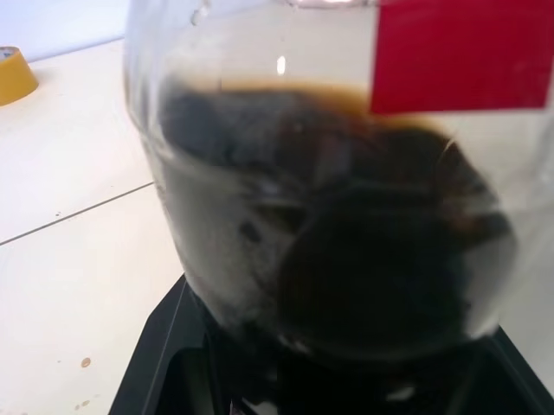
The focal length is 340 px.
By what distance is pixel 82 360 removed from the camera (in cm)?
15.1

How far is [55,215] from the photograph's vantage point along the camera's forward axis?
0.752 feet

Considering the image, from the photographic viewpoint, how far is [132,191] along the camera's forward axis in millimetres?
235

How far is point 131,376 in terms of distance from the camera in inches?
2.38

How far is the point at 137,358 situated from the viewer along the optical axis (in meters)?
0.064

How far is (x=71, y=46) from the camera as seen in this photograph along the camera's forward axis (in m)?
0.509

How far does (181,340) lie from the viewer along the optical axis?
67mm

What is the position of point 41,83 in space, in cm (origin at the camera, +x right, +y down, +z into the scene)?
(-30.0, -16.0, 42.8)

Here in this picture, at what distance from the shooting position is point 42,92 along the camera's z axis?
1.322 feet

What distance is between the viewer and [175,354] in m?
0.064

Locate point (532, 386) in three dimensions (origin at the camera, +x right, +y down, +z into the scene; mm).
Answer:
(48, 34, 64)
